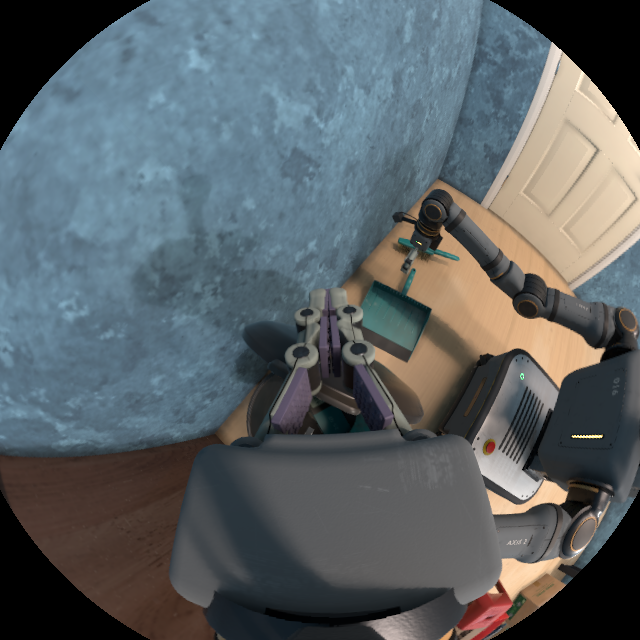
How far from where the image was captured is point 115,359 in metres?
0.199

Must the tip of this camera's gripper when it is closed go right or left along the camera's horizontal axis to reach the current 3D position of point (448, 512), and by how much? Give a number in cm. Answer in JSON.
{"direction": "right", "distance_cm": 2.1}

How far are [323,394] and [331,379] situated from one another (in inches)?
1.03

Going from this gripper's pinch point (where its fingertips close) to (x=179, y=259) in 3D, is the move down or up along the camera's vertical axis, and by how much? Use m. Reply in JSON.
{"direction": "up", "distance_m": 0.070}

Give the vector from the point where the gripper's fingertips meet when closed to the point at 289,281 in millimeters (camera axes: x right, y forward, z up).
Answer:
(-75, 347, 84)

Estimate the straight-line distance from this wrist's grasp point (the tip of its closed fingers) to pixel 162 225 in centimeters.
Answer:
20.1

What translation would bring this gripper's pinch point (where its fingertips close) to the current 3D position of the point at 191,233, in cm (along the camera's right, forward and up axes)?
(-15.7, 7.3, 9.9)

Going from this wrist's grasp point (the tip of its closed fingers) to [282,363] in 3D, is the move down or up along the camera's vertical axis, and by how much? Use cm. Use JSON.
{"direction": "down", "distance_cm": 3.6}

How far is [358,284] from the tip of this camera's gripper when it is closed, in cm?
72.6

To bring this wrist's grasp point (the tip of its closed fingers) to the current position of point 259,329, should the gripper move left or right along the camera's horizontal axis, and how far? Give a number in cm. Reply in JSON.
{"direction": "left", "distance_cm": 6.6}

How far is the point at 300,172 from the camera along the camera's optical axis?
28.4cm

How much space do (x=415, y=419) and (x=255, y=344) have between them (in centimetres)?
16.4

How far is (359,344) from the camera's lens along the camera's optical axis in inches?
3.75

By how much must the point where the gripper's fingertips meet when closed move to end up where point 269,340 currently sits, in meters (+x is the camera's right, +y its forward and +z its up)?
(-0.050, 0.048, -0.021)

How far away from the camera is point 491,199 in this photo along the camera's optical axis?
0.887 m

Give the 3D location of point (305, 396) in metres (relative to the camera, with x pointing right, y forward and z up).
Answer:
(-0.006, 0.088, -0.032)

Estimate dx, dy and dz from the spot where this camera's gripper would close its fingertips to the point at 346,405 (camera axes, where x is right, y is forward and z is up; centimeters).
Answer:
(1.1, -1.0, -5.7)

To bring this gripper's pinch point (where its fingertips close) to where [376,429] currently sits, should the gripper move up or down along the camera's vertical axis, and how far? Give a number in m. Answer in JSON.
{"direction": "down", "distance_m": 0.044}

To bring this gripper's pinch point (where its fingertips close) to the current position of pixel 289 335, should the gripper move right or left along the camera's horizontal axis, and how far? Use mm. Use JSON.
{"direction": "left", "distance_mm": 34}
